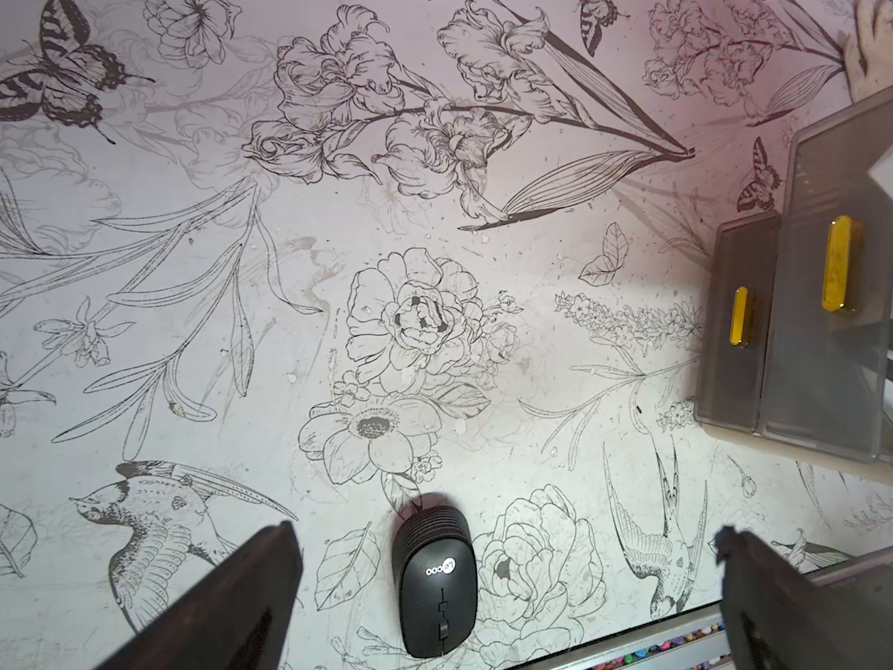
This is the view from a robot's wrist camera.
Roughly how long would you say the black mouse is? ~9.9 centimetres.
To pick up the black mouse, how wide is it across? ~5.6 centimetres.
From this vantage point, how far off is the black mouse? ~30.8 centimetres.
